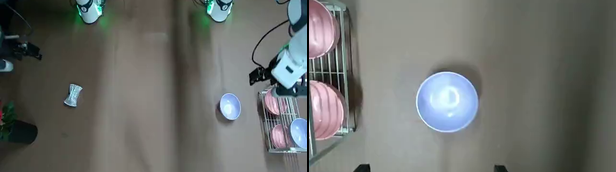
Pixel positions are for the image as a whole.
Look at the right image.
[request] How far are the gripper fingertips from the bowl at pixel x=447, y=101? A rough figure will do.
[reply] The straight-line distance between the gripper tips and the bowl at pixel x=447, y=101 is 0.36 meters.
